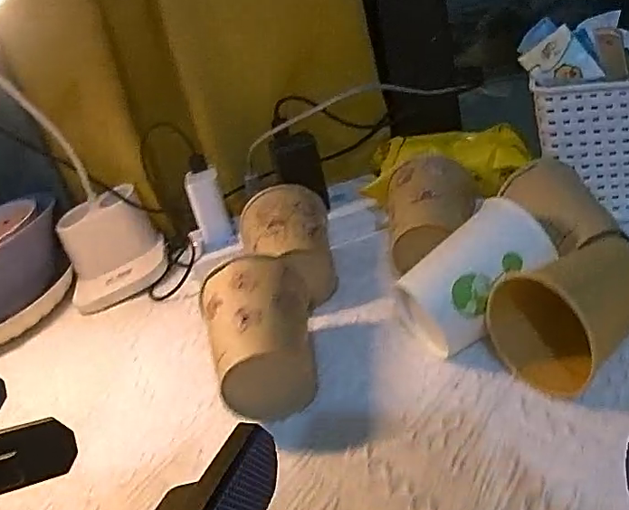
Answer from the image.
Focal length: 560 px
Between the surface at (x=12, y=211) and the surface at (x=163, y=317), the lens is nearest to the surface at (x=163, y=317).
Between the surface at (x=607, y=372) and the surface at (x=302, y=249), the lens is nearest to the surface at (x=607, y=372).
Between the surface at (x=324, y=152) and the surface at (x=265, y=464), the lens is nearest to the surface at (x=265, y=464).
